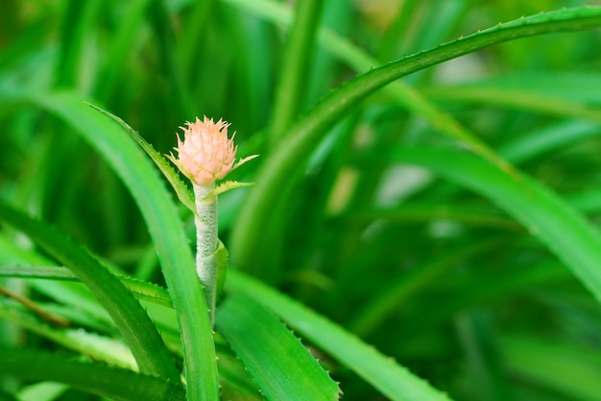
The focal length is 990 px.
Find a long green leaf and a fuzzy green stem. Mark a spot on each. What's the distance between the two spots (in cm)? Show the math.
Long green leaf: pixel (157, 162), depth ~ 93.2 cm
Fuzzy green stem: pixel (206, 242), depth ~ 98.3 cm
Offset across the image ~ 8.8 cm
Depth offset = 98.3 - 93.2 = 5.1 cm
Total distance = sqrt(offset across the image**2 + depth offset**2) = sqrt(8.8**2 + 5.1**2) = 10.2 cm
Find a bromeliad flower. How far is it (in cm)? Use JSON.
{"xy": [206, 151], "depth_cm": 89.2}
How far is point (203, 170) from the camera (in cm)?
90.1
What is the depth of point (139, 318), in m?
0.98
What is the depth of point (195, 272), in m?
1.02
